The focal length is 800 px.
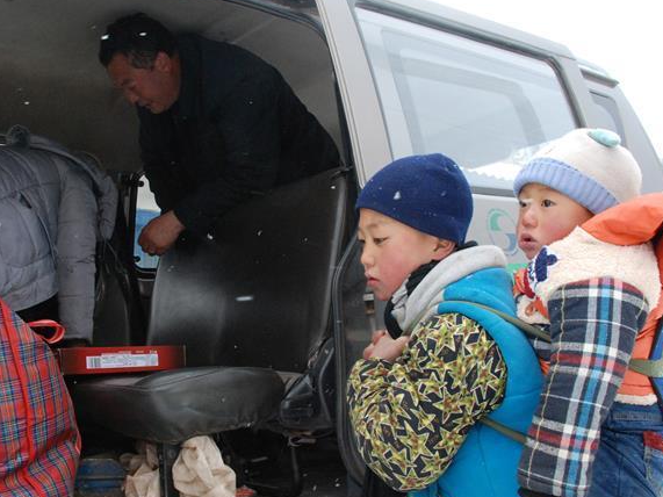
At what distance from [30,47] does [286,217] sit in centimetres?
130

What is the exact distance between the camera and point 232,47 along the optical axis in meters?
3.20

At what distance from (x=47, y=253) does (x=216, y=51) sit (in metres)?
1.10

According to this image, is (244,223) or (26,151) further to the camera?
(244,223)

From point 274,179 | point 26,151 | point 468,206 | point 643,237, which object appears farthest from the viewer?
point 274,179

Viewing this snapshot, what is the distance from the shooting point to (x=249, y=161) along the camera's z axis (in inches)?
122

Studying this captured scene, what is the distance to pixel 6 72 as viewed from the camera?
346 centimetres

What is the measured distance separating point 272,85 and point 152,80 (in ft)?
1.63

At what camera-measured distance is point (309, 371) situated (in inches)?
108

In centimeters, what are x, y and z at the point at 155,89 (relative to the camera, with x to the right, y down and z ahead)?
(-73, -65, 326)

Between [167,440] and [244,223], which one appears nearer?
[167,440]

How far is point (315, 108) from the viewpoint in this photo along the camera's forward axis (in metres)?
3.65

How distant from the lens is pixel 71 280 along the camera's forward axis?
266 cm

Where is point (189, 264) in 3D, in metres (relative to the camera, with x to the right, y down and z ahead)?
(-0.64, 0.07, 3.55)

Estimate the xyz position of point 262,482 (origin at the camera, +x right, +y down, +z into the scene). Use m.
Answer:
(-0.24, 0.81, 2.74)

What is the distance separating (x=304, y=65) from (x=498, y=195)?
118cm

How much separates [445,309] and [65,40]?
233 cm

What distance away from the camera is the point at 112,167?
4259 millimetres

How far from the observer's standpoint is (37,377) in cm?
213

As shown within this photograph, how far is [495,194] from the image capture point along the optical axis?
8.84 ft

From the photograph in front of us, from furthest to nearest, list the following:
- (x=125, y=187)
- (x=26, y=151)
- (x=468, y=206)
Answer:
(x=125, y=187) > (x=26, y=151) > (x=468, y=206)

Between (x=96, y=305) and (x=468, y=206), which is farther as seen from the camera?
(x=96, y=305)

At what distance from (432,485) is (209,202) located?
5.56 feet
